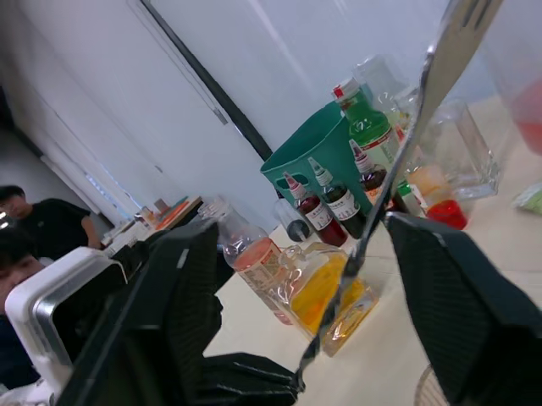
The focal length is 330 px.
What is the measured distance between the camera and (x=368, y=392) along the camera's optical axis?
290 mm

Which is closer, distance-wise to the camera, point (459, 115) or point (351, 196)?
point (459, 115)

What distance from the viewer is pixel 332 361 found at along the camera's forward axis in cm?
34.8

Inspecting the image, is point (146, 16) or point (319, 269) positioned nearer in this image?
point (319, 269)

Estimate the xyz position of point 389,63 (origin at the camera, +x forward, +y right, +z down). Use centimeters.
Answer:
(51.8, 18.6, -21.4)

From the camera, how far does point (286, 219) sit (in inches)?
26.17

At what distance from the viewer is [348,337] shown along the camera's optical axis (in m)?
0.359

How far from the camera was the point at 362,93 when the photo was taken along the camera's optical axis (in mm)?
484

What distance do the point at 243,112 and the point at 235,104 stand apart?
46 mm

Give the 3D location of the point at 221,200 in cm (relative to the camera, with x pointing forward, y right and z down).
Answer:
(41.0, -6.1, 0.1)

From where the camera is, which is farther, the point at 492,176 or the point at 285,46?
the point at 285,46

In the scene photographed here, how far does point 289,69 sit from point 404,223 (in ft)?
3.519

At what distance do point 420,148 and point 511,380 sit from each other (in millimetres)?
343

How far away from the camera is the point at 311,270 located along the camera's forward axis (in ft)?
1.177

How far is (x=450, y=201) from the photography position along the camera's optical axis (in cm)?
38.4

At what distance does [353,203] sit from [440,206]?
12.5cm

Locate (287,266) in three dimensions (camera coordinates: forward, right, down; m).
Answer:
(0.362, 0.018, 0.073)

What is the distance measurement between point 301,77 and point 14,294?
3.393 feet

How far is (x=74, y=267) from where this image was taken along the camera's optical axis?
152 millimetres

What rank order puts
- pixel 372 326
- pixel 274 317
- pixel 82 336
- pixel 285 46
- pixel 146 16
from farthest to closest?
1. pixel 146 16
2. pixel 285 46
3. pixel 274 317
4. pixel 372 326
5. pixel 82 336

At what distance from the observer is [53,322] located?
0.139 meters

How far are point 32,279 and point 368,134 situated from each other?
441mm

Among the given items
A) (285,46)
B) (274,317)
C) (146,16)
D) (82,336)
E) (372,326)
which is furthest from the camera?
(146,16)
